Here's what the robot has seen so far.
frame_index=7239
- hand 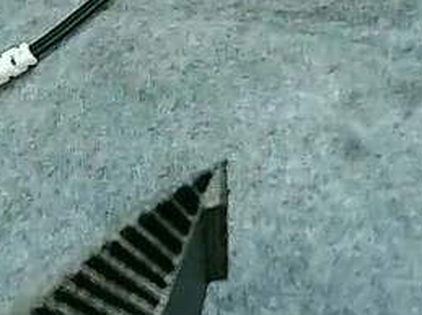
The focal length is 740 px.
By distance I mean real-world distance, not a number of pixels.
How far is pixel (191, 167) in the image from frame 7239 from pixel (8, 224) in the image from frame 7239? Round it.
It comes to 2 in.

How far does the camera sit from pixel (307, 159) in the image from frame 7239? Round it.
8 in.

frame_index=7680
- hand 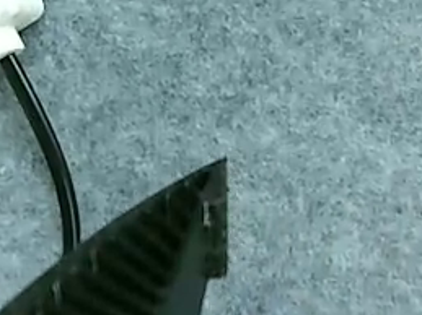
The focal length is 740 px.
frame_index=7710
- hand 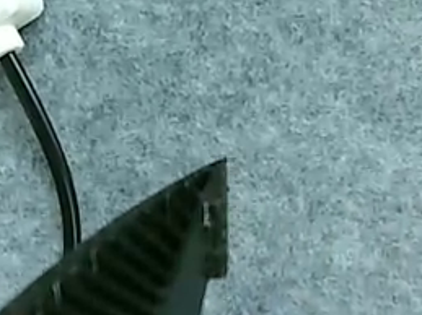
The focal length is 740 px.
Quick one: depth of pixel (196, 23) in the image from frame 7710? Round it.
8 in.

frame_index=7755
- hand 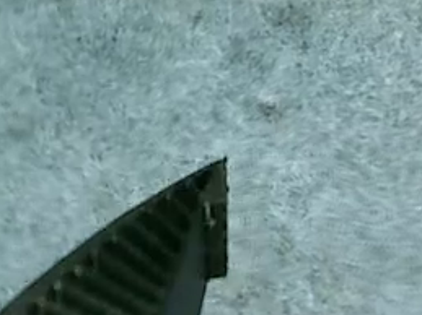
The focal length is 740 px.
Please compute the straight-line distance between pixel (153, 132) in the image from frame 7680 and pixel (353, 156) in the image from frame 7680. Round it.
~2 in

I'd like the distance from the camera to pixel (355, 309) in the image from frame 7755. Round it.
Roughly 7 in.

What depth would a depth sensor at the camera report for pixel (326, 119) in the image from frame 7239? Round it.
Roughly 8 in from the viewpoint.

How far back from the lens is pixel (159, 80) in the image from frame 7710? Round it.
Estimated at 8 in.

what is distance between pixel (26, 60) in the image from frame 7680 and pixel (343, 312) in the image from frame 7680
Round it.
About 4 in apart.

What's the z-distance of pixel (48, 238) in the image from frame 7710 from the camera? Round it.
I'd estimate 8 in.

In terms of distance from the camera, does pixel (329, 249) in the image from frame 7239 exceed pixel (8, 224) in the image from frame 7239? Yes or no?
No.

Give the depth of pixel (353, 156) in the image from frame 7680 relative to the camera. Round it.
Looks like 7 in.

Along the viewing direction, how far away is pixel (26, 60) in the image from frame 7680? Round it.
8 in or so.

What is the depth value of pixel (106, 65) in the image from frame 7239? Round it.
Maybe 9 in.

